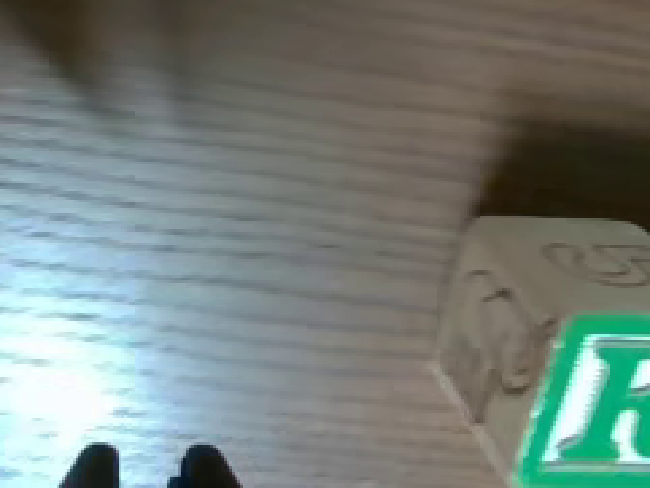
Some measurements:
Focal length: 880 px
The z-distance from the camera to the surface at (14, 111) is 4.7 inches.
The 3D distance between the surface at (573, 25) and the surface at (527, 1) comes to 0.3 inches.
The distance from the camera to the surface at (573, 25) is 5.4 inches.
